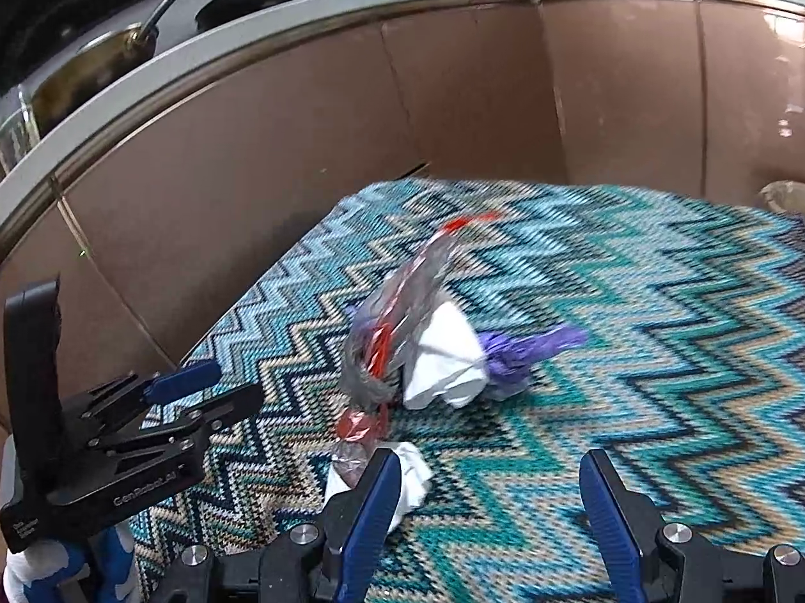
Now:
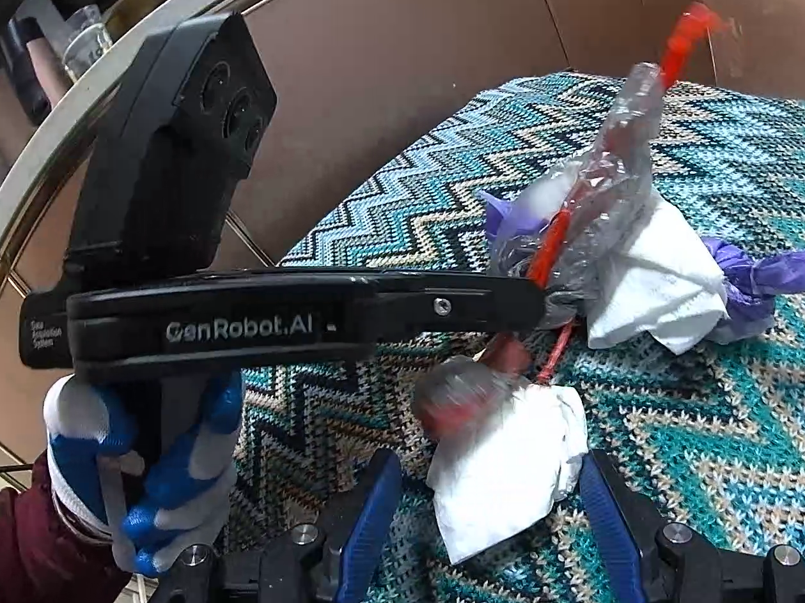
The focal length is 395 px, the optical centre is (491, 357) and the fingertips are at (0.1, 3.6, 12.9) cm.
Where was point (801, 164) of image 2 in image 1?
[589, 247]
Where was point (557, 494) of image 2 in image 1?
[407, 509]
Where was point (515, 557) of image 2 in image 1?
[384, 550]
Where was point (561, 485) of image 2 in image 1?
[411, 502]
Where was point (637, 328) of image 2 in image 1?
[433, 394]
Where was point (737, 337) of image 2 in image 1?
[509, 394]
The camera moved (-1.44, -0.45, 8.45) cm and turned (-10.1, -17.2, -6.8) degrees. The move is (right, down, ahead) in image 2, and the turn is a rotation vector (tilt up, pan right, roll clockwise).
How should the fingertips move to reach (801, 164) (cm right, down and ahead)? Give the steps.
Same point in image 1: (589, 247)
Lens distortion: too large to triangulate
Estimated depth ~ 16.1 cm
Right of the camera ~ 18.8 cm
Down from the camera ~ -11.7 cm
From the fingertips = (right, down, depth) - fingertips = (18.8, -11.7, 16.1) - (0.1, 3.6, 12.9) = (18.7, -15.3, 3.2) cm
Between the fingers? no
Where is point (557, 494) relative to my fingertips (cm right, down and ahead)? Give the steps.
Same point in image 1: (407, 509)
Lens distortion: too large to triangulate
Estimated depth ~ 11.7 cm
Right of the camera ~ 2.1 cm
Down from the camera ~ 4.3 cm
From the fingertips = (right, down, depth) - fingertips = (2.1, 4.3, 11.7) - (0.1, 3.6, 12.9) = (2.0, 0.7, -1.2) cm
Between the fingers? yes
